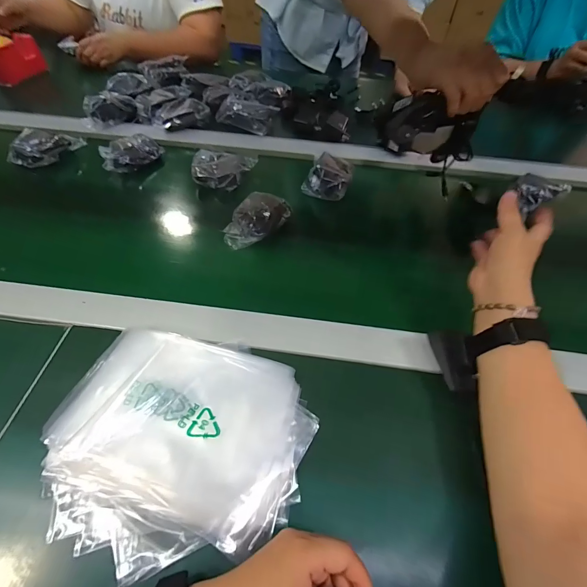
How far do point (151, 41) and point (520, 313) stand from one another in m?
1.120

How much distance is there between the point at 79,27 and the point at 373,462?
147.5cm

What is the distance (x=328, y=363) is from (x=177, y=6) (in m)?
1.074

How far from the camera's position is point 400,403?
0.422 metres

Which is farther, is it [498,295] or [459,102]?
[459,102]

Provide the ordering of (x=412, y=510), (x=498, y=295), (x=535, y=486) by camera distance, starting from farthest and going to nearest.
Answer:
(x=412, y=510) → (x=498, y=295) → (x=535, y=486)

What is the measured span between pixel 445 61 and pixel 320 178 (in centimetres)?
24.1

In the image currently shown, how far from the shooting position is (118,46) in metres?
0.887

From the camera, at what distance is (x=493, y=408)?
31.0 cm

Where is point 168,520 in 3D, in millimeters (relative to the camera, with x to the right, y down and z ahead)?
(-108, 196, 284)

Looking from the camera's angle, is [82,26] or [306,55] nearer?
[306,55]

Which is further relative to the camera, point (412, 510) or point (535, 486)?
point (412, 510)

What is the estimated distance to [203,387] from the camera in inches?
13.71

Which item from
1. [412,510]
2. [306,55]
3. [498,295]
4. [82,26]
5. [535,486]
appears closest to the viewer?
[535,486]

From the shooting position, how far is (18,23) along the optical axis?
89.6 cm

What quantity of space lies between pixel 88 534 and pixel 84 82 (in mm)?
1116

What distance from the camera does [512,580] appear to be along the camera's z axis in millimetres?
247

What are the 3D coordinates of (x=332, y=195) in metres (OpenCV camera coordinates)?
(0.070, -0.176, 0.590)

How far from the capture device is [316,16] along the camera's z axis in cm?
85.9

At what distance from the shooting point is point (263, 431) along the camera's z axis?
12.72 inches

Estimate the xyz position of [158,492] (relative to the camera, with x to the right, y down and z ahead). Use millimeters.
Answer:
(-120, 177, 292)

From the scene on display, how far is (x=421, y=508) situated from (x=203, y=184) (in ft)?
1.913

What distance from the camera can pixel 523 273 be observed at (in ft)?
1.121
